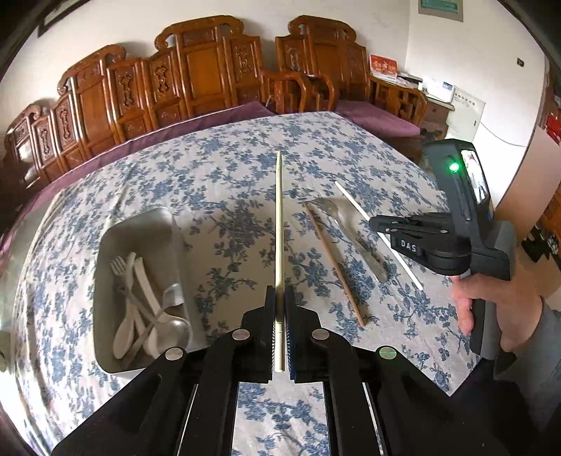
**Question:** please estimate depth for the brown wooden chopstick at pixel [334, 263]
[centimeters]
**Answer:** I'd estimate 26.9 centimetres.

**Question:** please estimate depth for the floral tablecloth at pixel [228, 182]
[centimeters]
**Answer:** I'd estimate 38.5 centimetres.

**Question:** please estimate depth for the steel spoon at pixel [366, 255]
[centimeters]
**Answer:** I'd estimate 27.6 centimetres.

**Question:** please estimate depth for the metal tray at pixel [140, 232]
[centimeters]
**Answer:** I'd estimate 27.2 centimetres.

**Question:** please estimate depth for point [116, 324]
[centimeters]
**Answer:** I'd estimate 19.3 centimetres.

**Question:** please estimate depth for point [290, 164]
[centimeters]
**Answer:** I'd estimate 42.5 centimetres.

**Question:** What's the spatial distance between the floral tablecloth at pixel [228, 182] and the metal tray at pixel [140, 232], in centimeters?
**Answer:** Around 18.4 centimetres, point to point.

